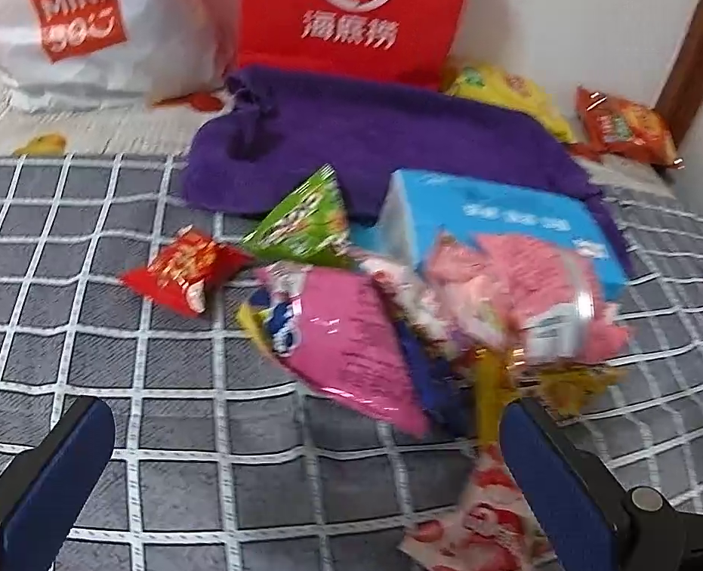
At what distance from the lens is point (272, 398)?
22.9cm

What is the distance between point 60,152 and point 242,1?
0.749ft

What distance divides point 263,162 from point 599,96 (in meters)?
0.531

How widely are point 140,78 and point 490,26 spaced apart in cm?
44.3

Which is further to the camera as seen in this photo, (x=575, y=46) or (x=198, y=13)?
(x=575, y=46)

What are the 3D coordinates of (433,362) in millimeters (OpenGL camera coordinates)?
(40, -37, -220)

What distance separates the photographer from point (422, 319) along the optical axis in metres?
0.215

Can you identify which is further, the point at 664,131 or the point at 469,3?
the point at 664,131

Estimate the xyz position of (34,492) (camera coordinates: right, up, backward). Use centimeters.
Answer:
(-5.5, -3.8, -6.2)

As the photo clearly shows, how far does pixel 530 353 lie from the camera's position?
20.2 centimetres

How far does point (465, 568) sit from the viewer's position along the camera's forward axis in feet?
0.578

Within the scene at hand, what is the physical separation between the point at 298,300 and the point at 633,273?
32.9 cm

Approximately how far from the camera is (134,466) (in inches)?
7.16

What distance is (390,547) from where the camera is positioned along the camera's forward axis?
0.186 metres

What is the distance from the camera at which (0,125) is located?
14.09 inches

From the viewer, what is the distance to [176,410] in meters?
0.213

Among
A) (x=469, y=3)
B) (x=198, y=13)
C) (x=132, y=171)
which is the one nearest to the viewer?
(x=132, y=171)

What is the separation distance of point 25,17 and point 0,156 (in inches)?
6.07

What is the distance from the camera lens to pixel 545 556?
194 mm

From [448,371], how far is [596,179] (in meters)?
0.395

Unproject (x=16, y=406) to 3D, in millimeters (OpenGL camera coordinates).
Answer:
(-170, -65, -188)

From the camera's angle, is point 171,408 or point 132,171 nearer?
point 171,408

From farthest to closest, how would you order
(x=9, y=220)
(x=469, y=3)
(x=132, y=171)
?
(x=469, y=3), (x=132, y=171), (x=9, y=220)
